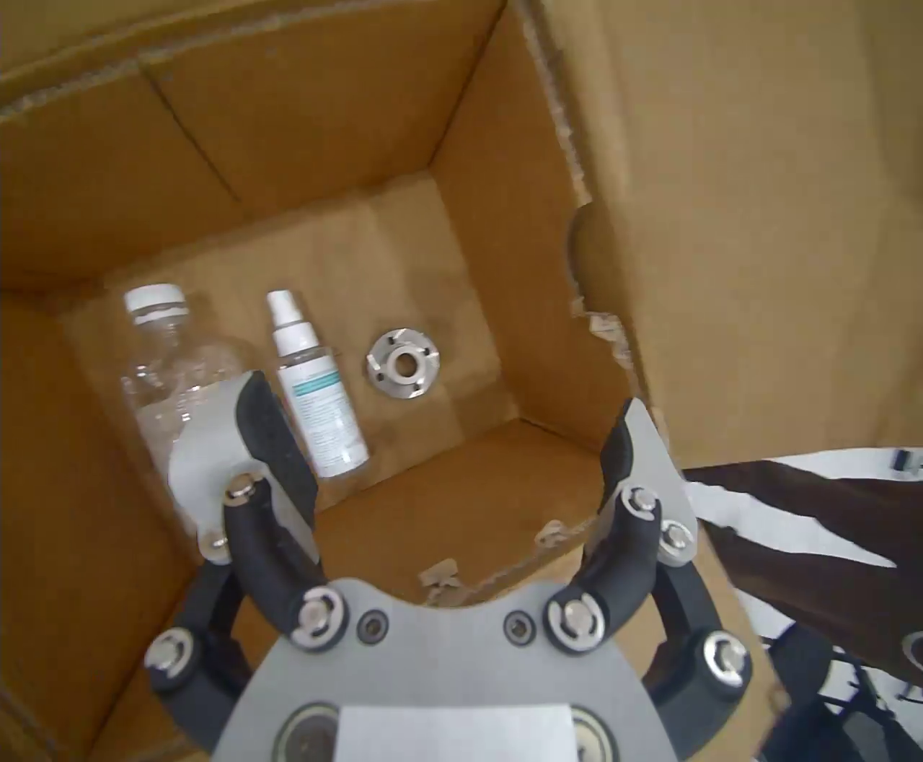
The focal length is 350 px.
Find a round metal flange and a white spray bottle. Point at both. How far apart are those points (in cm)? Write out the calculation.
Round metal flange: at (404, 362), depth ≈ 27.9 cm
White spray bottle: at (319, 389), depth ≈ 23.7 cm
Offset in the image plane ≈ 5.7 cm
Depth offset = 27.9 − 23.7 = 4.2 cm
Total distance = √(offset in the image plane² + depth offset²) = √(5.7² + 4.2²) = 7.1 cm
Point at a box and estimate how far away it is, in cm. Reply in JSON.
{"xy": [289, 109], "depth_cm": 15.2}
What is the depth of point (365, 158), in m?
0.221
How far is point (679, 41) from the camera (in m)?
0.117
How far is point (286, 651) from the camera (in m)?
0.055
